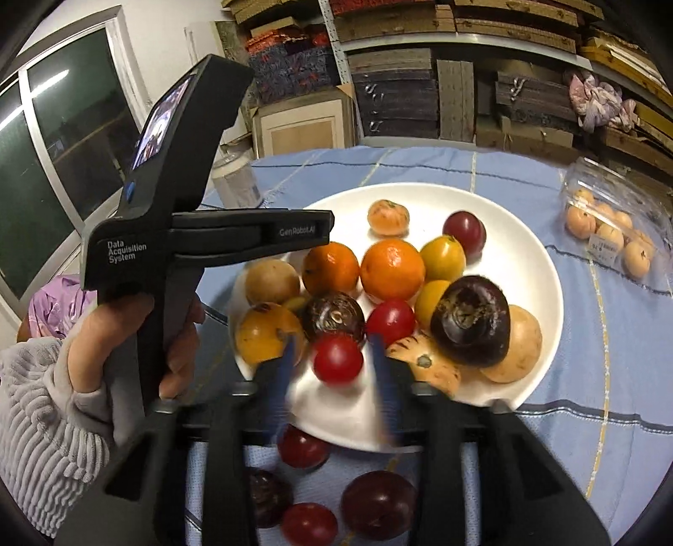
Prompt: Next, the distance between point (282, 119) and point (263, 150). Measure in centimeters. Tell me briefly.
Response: The actual distance between point (282, 119) and point (263, 150) is close to 24.0 centimeters.

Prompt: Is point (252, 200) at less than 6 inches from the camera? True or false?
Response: False.

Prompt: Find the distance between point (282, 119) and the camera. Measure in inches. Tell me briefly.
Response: The depth of point (282, 119) is 46.7 inches.

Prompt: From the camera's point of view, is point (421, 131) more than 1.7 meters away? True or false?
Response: False.

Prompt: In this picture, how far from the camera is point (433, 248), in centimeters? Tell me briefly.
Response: Point (433, 248) appears at a camera distance of 17.7 centimeters.

